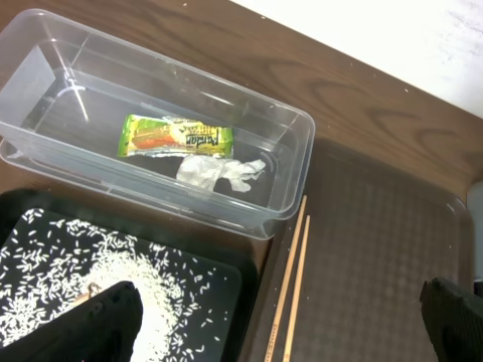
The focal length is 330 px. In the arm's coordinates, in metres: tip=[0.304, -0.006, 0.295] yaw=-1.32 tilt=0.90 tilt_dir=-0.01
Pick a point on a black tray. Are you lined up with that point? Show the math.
Black tray: at (16, 201)
Spot straight below the gripper: (191, 312)
Gap right in the picture ≈ -0.195 m
Gap up in the picture ≈ 0.106 m
Picture right, in the arm's axes = (cos(yaw), sin(yaw)) = (cos(-1.32), sin(-1.32)) = (0.248, -0.969)
Picture up, in the arm's axes = (-sin(yaw), cos(yaw)) = (0.969, 0.248)
Move = gap right × picture right + gap up × picture up = -0.195 × (0.248, -0.969) + 0.106 × (0.969, 0.248) = (0.054, 0.215) m
New position = tip + move = (0.304, -0.006) + (0.054, 0.215) = (0.358, 0.209) m
Distance to move = √(0.054² + 0.215²) = 0.222 m
Lined up (within 0.02 m)? 0.222 ≥ 0.02, so no
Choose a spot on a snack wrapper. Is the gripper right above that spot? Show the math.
Snack wrapper: at (172, 136)
Spot straight below the gripper: (191, 312)
Gap right in the picture ≈ -0.048 m
Gap up in the picture ≈ 0.204 m
Picture right, in the arm's axes = (cos(yaw), sin(yaw)) = (cos(-1.32), sin(-1.32)) = (0.248, -0.969)
Picture up, in the arm's axes = (-sin(yaw), cos(yaw)) = (0.969, 0.248)
Move = gap right × picture right + gap up × picture up = -0.048 × (0.248, -0.969) + 0.204 × (0.969, 0.248) = (0.186, 0.097) m
New position = tip + move = (0.304, -0.006) + (0.186, 0.097) = (0.490, 0.091) m
Distance to move = √(0.186² + 0.097²) = 0.210 m
Lined up (within 0.02 m)? 0.210 ≥ 0.02, so no
